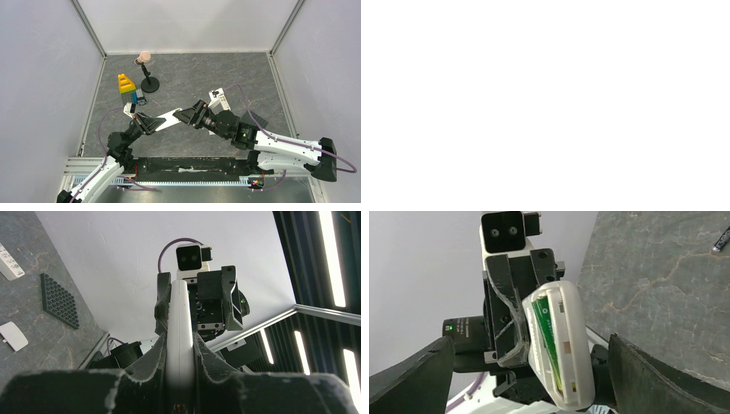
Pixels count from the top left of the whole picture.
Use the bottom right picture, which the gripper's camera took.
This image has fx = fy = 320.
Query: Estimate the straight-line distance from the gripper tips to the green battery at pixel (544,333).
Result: about 1.1 cm
